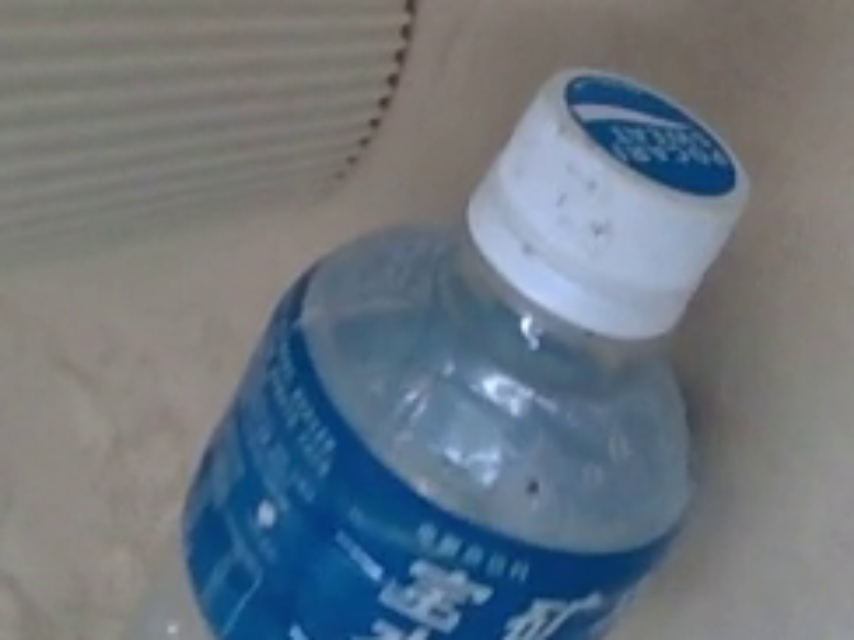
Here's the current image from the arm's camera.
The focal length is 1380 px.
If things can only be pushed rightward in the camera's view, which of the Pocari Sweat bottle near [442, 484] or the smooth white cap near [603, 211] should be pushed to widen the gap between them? The smooth white cap
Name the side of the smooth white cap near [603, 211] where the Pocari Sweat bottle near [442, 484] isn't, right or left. Right
